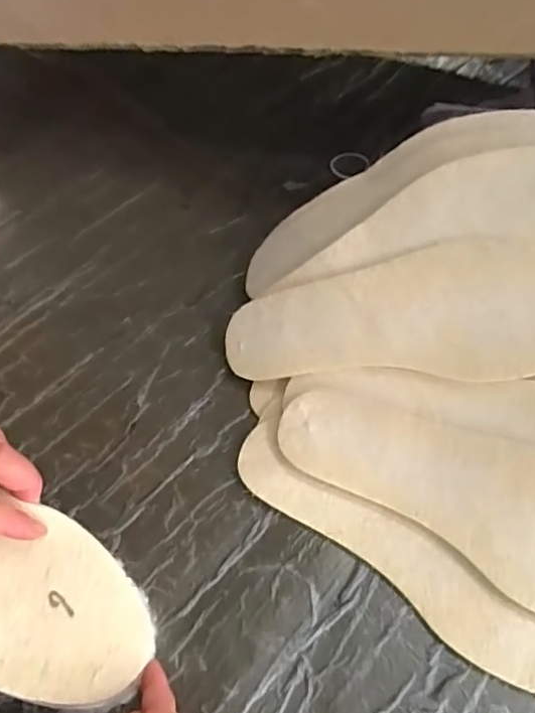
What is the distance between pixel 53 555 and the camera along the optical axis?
0.334m

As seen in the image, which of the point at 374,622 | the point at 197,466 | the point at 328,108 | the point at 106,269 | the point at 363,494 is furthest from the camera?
the point at 328,108

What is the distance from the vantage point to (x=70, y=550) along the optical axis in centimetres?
33.6

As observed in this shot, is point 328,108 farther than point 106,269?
Yes

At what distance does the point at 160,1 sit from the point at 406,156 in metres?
0.558

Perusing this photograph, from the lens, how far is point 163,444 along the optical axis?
1.403 feet

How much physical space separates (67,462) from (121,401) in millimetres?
62

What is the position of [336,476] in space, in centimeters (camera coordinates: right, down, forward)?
(4.8, 8.4, 38.3)

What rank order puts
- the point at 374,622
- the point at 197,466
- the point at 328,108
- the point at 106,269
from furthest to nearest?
the point at 328,108
the point at 106,269
the point at 197,466
the point at 374,622

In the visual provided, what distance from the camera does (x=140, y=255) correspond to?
55.5cm

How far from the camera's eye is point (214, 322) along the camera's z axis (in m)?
0.489

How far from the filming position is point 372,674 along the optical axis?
1.062 feet

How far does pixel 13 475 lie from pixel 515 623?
0.310 m

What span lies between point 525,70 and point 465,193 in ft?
1.259

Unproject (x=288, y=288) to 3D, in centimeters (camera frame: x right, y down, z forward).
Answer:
(1.7, -5.0, 44.1)

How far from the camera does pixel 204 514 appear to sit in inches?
15.34

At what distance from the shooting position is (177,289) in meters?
0.522

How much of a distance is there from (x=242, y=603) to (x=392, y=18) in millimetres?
696

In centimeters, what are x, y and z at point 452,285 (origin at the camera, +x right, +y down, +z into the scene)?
(12.9, -4.7, 39.3)

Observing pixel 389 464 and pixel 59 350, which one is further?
pixel 59 350

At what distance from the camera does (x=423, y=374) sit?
0.398 meters

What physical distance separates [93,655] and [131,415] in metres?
0.180
